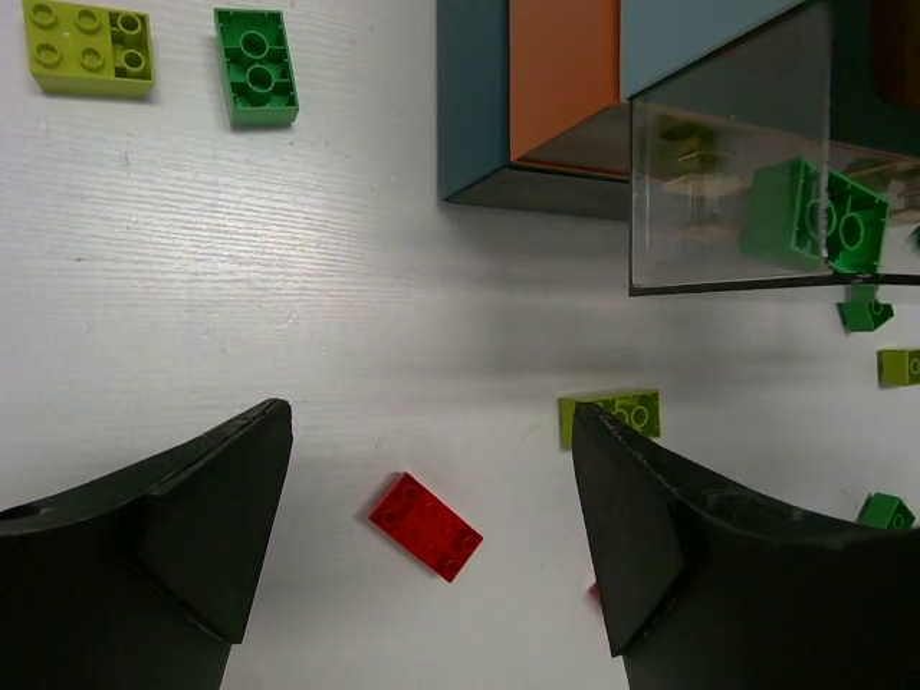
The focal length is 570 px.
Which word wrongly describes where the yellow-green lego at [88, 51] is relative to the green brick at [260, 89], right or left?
right
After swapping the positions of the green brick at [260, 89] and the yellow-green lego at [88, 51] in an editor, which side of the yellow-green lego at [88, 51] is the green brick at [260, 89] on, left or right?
left
